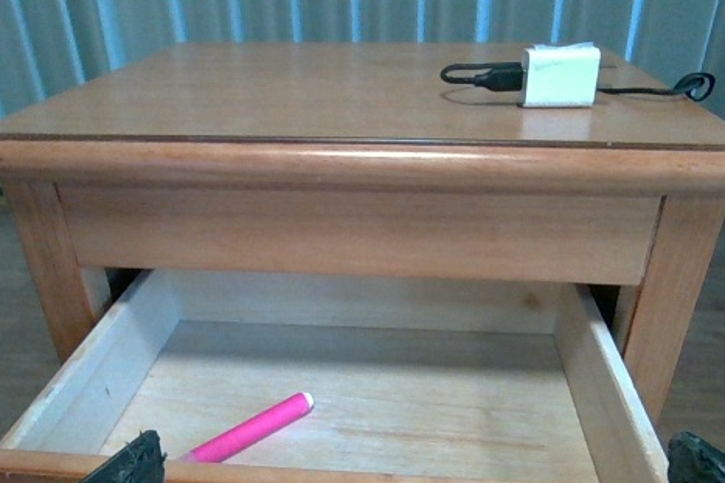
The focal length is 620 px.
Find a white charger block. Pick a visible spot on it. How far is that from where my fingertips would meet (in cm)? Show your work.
Where the fingertips would meet: pixel (402, 447), depth ≈ 10.0 cm
White charger block: pixel (561, 75), depth ≈ 40.8 cm
Ahead = object depth - fingertip depth = 40.8 - 10.0 = 30.8 cm
Right of the fingertips ≈ 13.0 cm
Down from the fingertips ≈ -17.7 cm
Total distance = √(ahead² + right² + down²) = √(30.8² + 13.0² + (-17.7)²) = 37.8 cm
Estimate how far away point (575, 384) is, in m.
0.444
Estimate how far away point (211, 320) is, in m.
0.548
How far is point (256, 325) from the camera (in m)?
0.541
